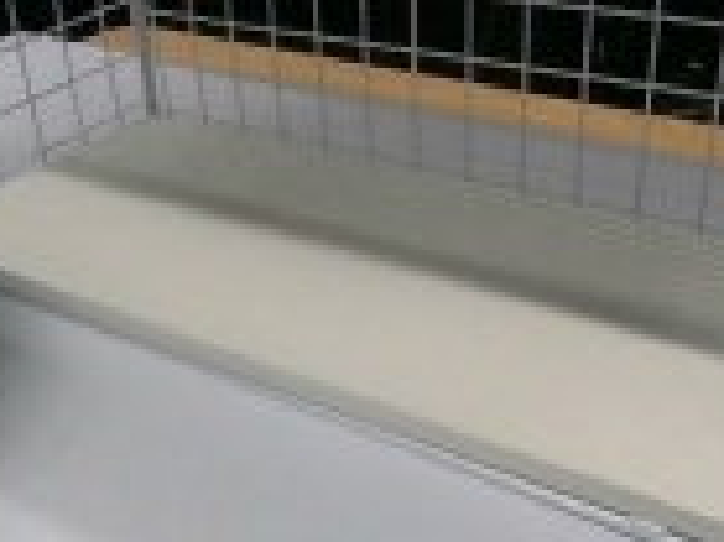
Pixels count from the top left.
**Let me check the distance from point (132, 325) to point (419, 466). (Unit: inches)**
around 5 inches

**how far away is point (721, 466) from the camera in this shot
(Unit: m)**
around 0.32 metres

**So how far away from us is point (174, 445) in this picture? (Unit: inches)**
around 14 inches

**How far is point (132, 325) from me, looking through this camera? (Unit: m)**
around 0.41 metres

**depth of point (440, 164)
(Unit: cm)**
around 53 centimetres

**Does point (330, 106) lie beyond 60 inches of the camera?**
no

